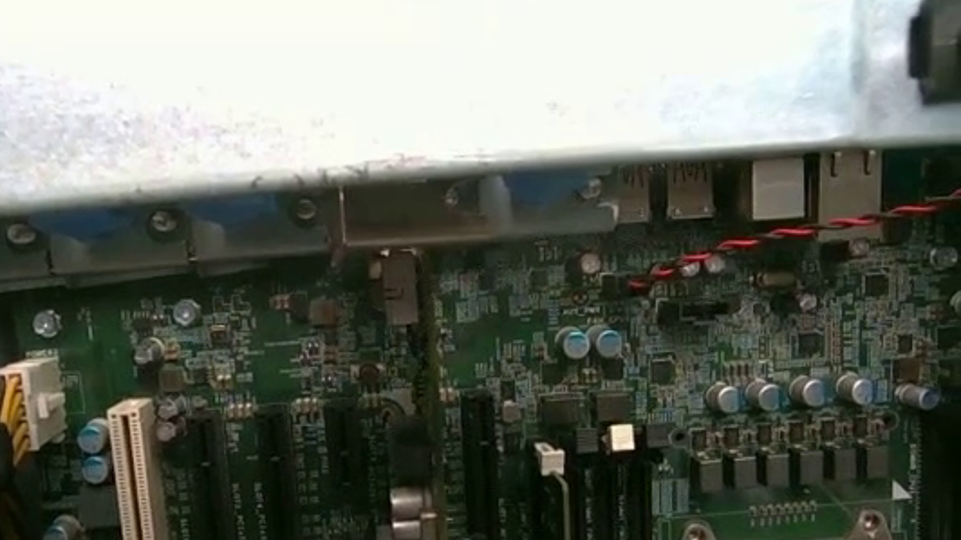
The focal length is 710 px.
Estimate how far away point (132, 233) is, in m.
0.101
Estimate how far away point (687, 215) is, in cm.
19.8
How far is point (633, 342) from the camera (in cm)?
21.5
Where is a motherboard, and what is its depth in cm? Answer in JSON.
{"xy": [665, 434], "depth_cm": 21.4}
